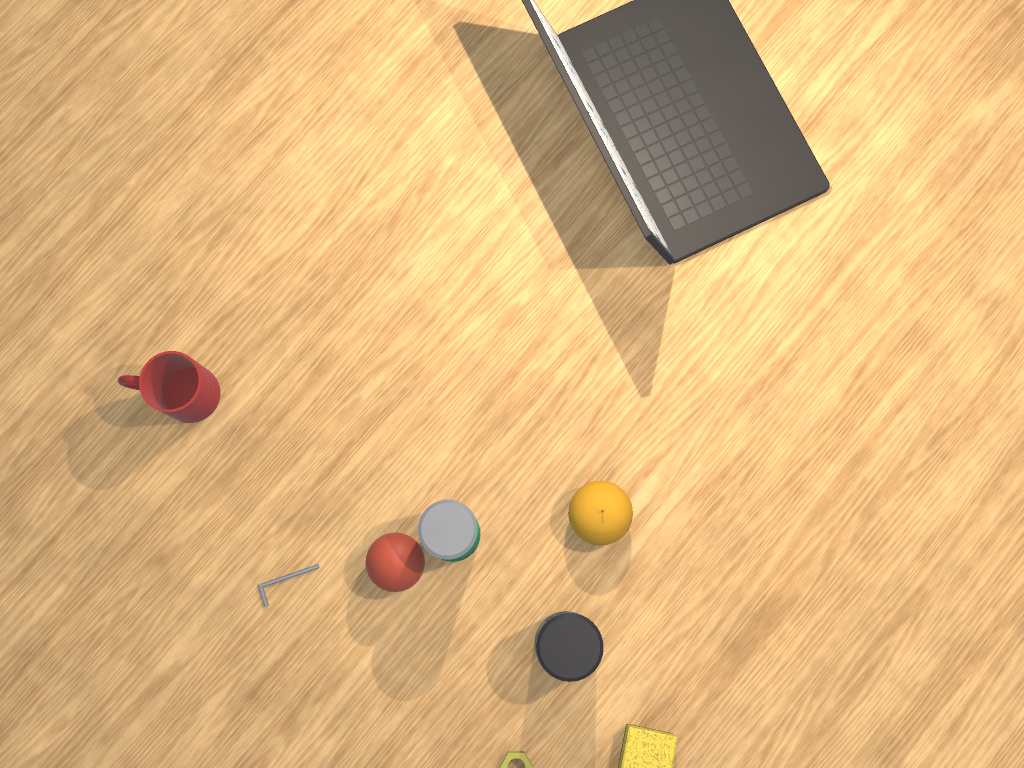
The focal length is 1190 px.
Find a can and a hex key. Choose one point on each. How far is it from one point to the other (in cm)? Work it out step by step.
Can: pixel (449, 530), depth ≈ 130.5 cm
Hex key: pixel (282, 579), depth ≈ 141.2 cm
Difference in the image plane ≈ 21.7 cm
Depth difference = 141.2 - 130.5 = 10.7 cm
Straight-line distance = √(difference in the image plane² + depth difference²) = √(21.7² + 10.7²) = 24.2 cm
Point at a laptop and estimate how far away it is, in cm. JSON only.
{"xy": [684, 119], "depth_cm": 150.1}
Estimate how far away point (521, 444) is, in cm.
144.4
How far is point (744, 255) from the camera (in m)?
1.484
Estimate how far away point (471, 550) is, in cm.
134.7
